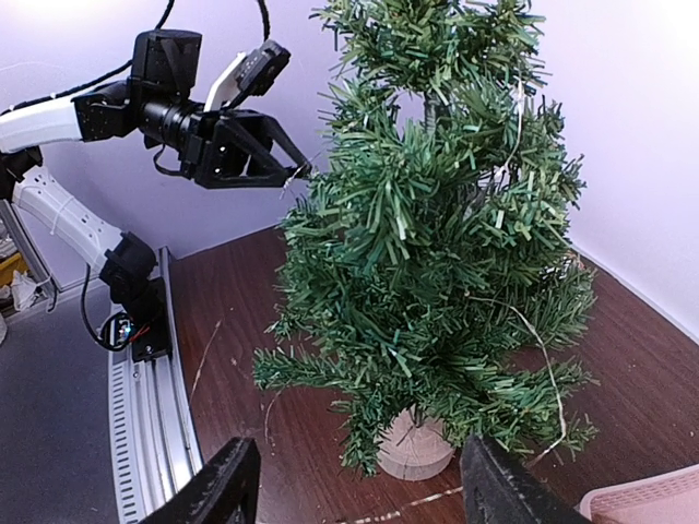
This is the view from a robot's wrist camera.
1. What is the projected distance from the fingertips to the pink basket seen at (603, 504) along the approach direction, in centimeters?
7.0 cm
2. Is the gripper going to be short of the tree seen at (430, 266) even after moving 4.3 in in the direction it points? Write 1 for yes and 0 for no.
0
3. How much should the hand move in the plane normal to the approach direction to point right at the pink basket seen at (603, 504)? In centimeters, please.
Right: 24.0 cm; down: 23.2 cm
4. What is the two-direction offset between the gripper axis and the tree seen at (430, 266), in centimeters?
Right: 2.7 cm; up: 2.8 cm
